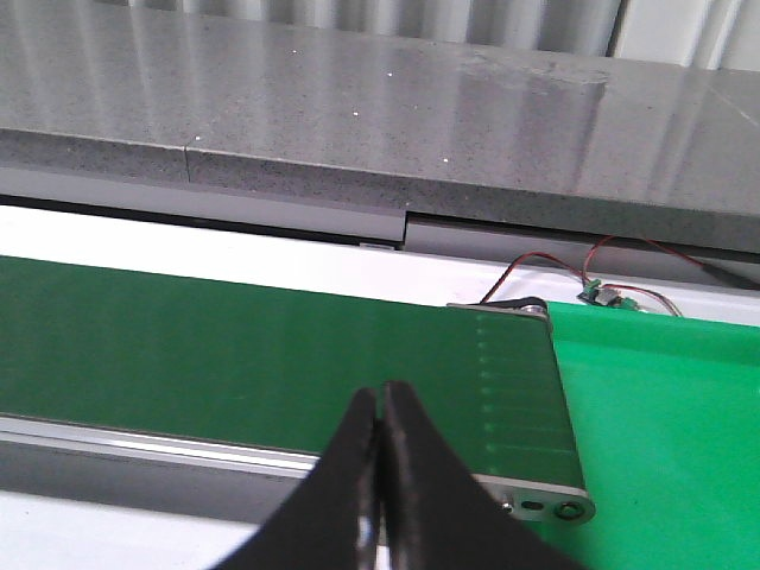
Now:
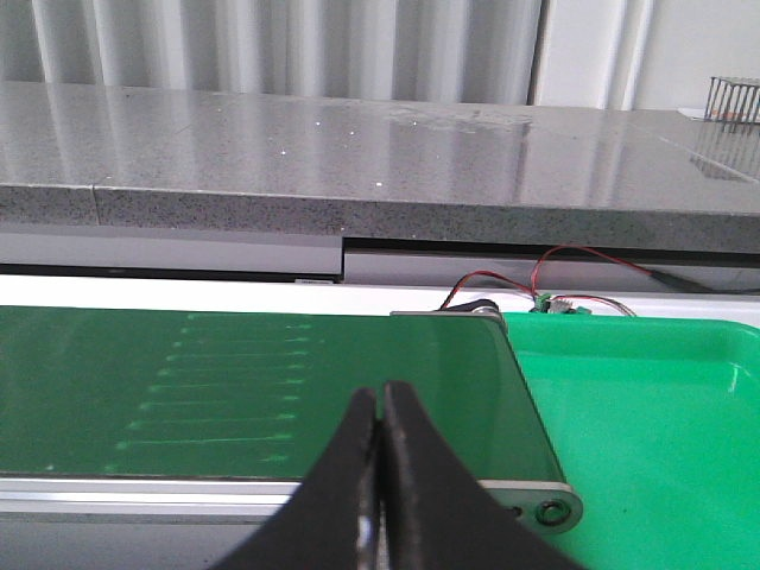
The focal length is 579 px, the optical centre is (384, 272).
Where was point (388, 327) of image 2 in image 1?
[445, 319]
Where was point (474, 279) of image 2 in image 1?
[529, 258]
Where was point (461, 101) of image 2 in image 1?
[537, 47]
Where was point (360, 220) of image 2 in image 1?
[425, 197]
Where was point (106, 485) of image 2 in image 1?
[212, 448]
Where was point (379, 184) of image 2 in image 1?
[445, 160]
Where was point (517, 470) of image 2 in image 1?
[544, 473]
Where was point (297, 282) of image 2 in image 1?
[361, 245]
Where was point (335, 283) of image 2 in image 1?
[396, 249]
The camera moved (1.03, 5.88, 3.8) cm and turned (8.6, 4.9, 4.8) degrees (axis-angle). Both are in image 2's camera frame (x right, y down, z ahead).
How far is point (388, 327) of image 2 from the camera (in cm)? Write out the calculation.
Match in image 1: (445, 319)
Lens distortion: small
With the camera's turn undone = (445, 319) rotated by (-8.6, -4.9, -4.8) degrees = (404, 404)
Shift in y = 404 - 327 = 77 px
Pixels from centre = 404 - 272 = 132 px
Depth = (focal length * move down - pixels from centre * move ahead) / shift = (579 * 5.88 - 132 * 3.8) / 77 = (3404.52 - 501.6) / 77 = 2902.92 / 77 = 37.7 cm
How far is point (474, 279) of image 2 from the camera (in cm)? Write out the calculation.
Match in image 1: (529, 258)
Lens distortion: small
With the camera's turn undone = (529, 258) rotated by (-8.6, -4.9, -4.8) degrees = (480, 335)
Shift in y = 335 - 279 = 56 px
Pixels from centre = 335 - 272 = 63 px
Depth = (focal length * move down - pixels from centre * move ahead) / shift = (579 * 5.88 - 63 * 3.8) / 56 = (3404.52 - 239.4) / 56 = 3165.12 / 56 = 56.5 cm
